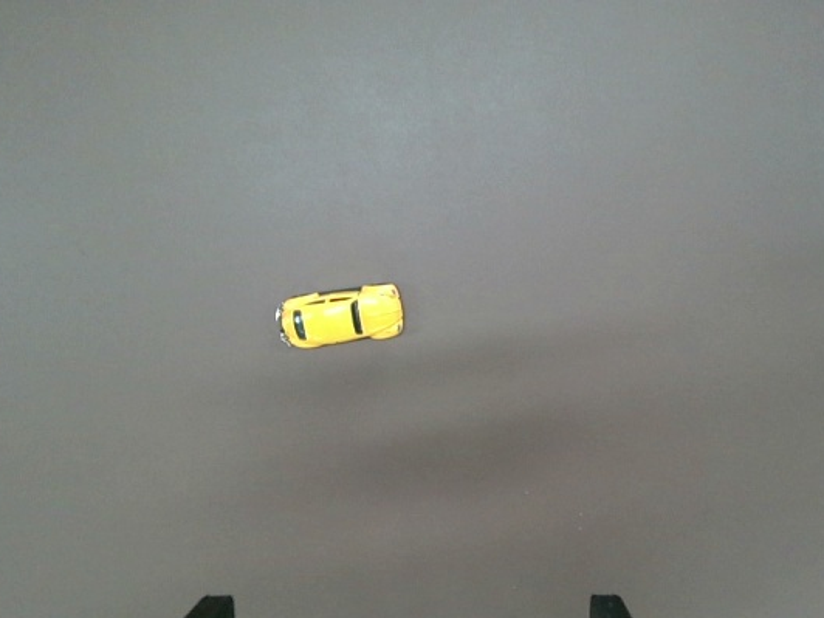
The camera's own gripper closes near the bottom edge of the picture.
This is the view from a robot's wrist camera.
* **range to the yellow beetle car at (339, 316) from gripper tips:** 37.8 cm.
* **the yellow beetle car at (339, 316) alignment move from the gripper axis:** 8.6 cm left / 8.4 cm up.
